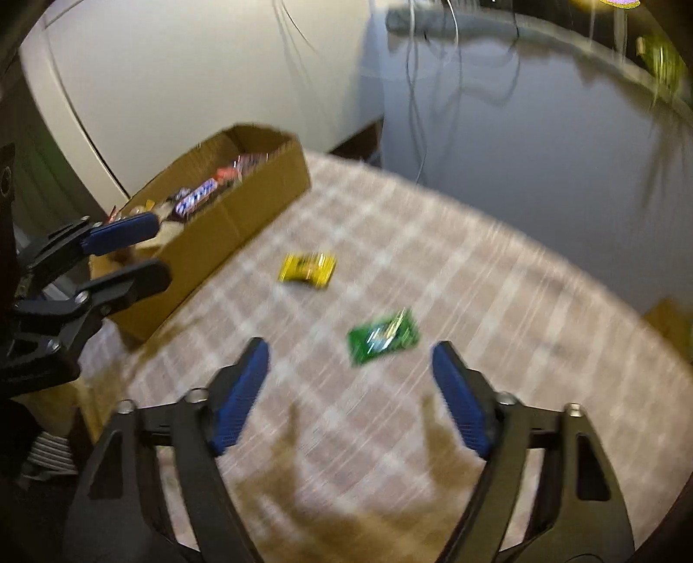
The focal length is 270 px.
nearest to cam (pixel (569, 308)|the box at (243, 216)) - pixel (569, 308)
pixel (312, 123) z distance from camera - 0.492m
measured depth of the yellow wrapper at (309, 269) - 0.209m
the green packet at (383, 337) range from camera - 0.174m
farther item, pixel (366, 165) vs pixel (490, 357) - pixel (366, 165)
